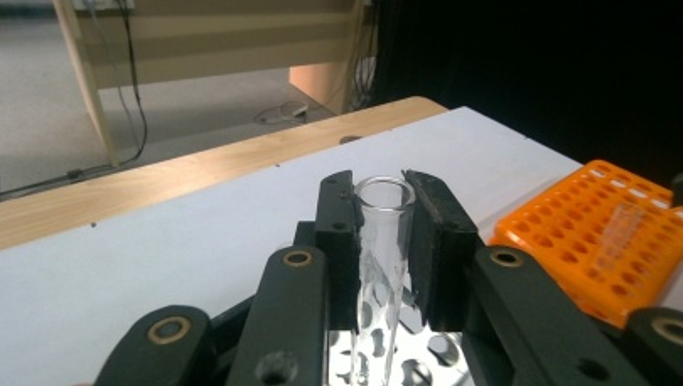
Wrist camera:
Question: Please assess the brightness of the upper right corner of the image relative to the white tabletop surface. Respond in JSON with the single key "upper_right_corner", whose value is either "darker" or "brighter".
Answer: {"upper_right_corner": "darker"}

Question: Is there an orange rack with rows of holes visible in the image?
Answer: Yes, an orange rack with rows of holes is visible on the right side of the image.

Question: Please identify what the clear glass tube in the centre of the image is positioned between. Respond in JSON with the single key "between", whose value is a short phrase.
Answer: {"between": "the two black gripper jaws"}

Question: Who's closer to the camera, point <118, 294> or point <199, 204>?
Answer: Point <118, 294>

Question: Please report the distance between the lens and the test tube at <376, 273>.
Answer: 9.7 cm

